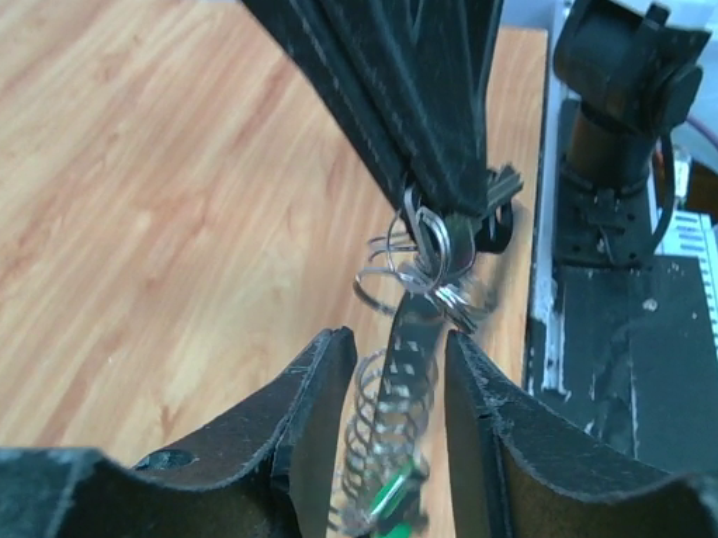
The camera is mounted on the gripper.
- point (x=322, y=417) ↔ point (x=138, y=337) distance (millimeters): 344
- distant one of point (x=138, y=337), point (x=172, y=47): point (x=172, y=47)
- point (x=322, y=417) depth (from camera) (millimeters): 92
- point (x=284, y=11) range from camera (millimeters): 119
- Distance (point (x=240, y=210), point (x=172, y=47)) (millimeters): 270
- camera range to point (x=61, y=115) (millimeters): 573
